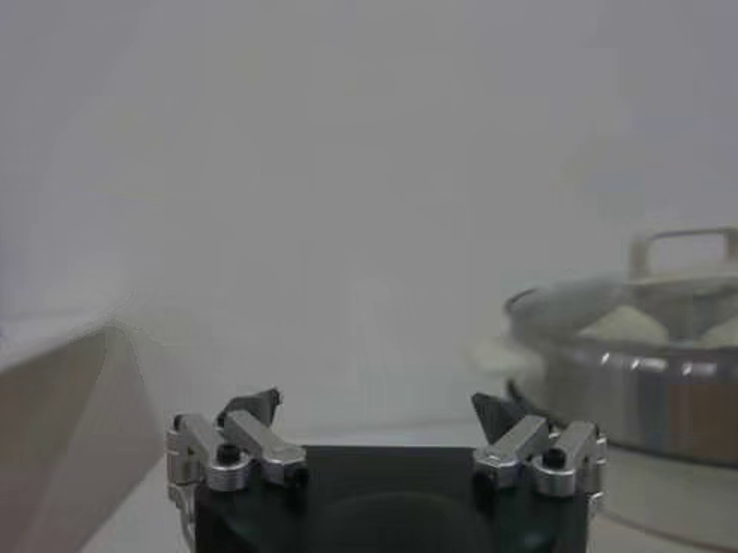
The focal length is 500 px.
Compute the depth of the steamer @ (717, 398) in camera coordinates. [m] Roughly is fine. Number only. 0.29
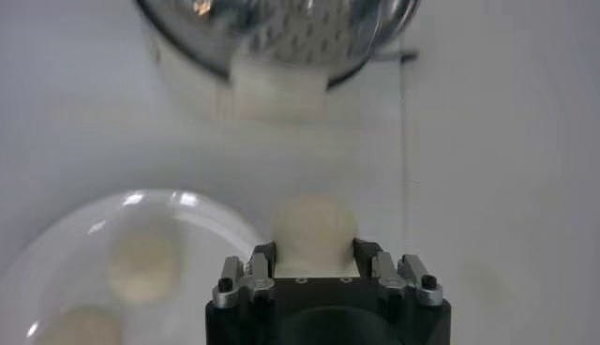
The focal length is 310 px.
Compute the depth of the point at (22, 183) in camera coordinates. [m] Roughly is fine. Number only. 0.35
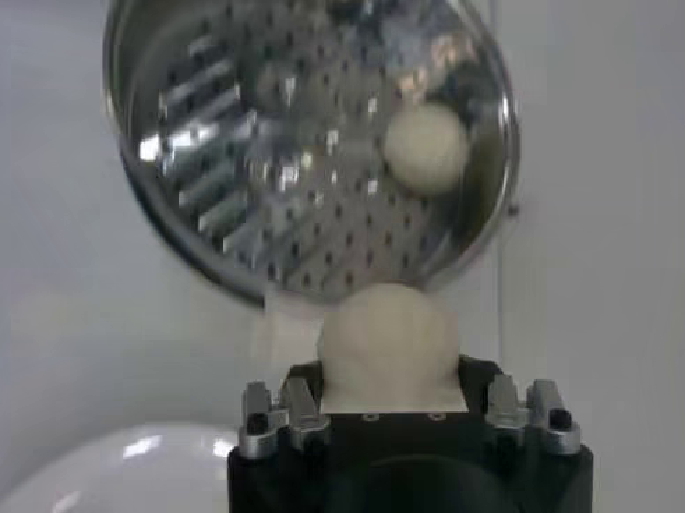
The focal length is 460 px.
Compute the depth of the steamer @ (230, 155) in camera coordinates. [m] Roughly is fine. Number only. 0.36
